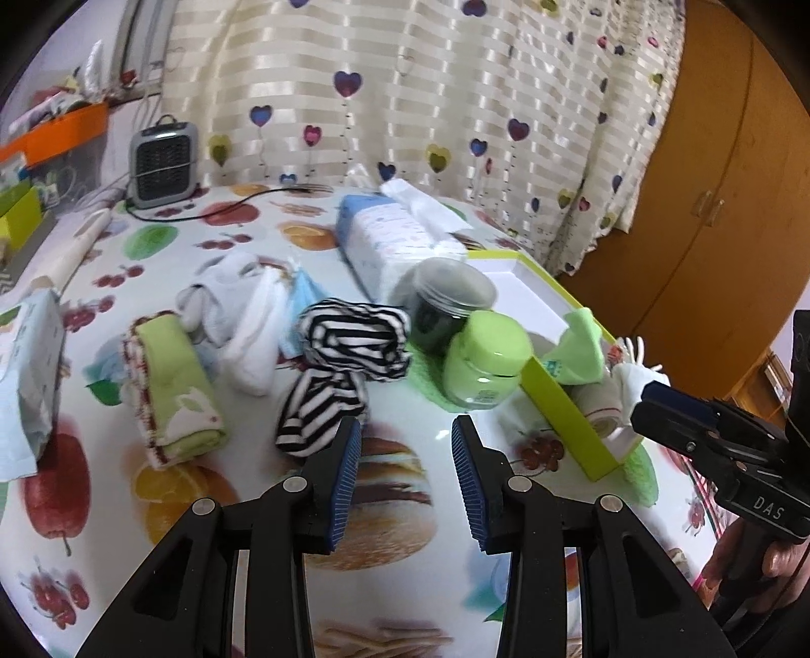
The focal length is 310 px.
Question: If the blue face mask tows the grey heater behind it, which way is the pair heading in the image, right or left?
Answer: right

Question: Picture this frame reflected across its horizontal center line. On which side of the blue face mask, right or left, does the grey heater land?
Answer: left

